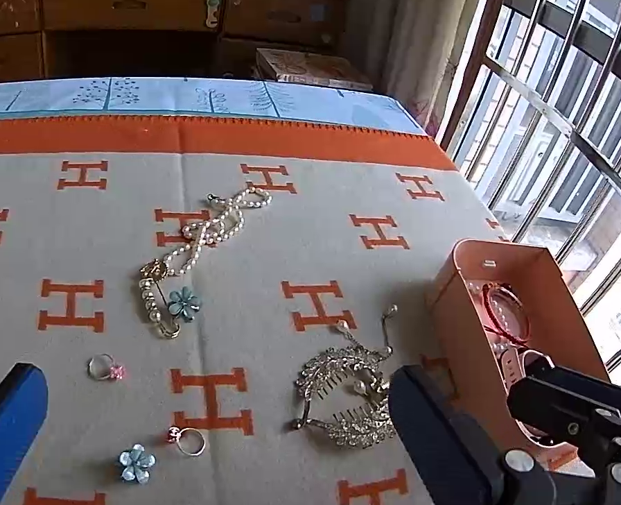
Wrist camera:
is the spot at pixel (35, 202) nearer to camera compared to the spot at pixel (452, 195) yes
Judging from the image, how far is the spot at pixel (35, 202) from the spot at pixel (346, 474) (cm)? Leave out the unit. 31.9
Find the real distance, not the image one, between the spot at pixel (111, 373) and the spot at pixel (154, 215). Report lengths in cm. Leave out the unit. 14.9
checking depth order, the spot at pixel (342, 354) or the spot at pixel (346, 474) nearer the camera? spot at pixel (346, 474)
Estimate the distance from the camera to the spot at pixel (111, 373). Report lengths in cm. Leave out the unit. 22.2
Depth to the spot at pixel (75, 200), please. Report lengths in cm. Leave out the unit. 31.8
From this vantage point, how far off is the spot at pixel (154, 215) (cm)? Leave out the unit. 32.9
